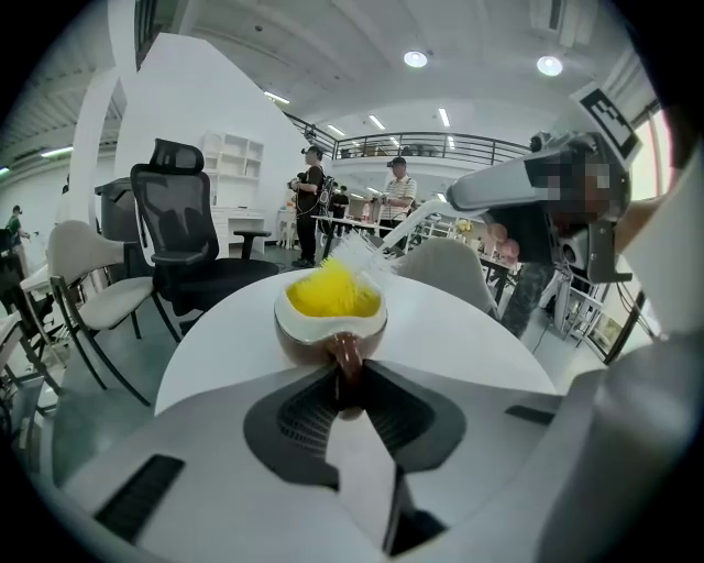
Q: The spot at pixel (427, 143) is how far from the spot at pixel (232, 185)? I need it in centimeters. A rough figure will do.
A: The estimated distance from the spot at pixel (427, 143) to the spot at pixel (232, 185) is 472 cm.
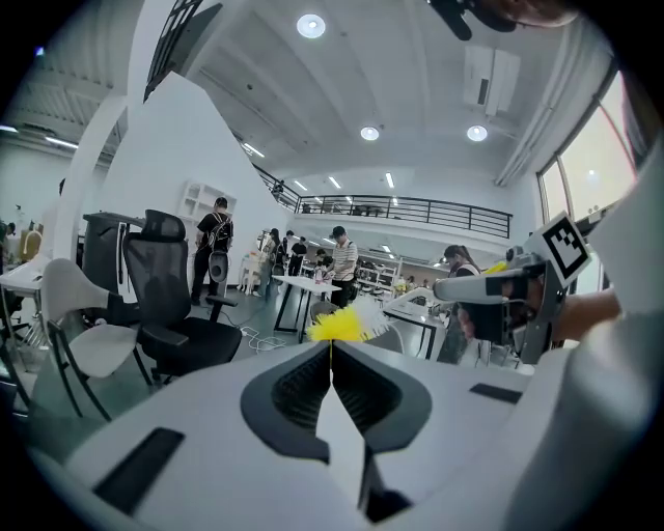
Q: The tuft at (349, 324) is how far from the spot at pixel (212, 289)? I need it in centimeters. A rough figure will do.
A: The estimated distance from the tuft at (349, 324) to the spot at pixel (212, 289) is 265 cm.
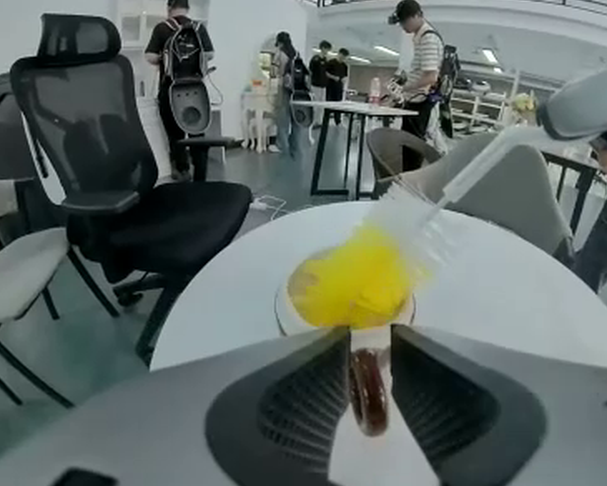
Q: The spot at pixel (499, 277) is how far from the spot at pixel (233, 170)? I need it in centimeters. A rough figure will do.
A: The estimated distance from the spot at pixel (499, 277) to the spot at pixel (233, 170) is 254 cm.
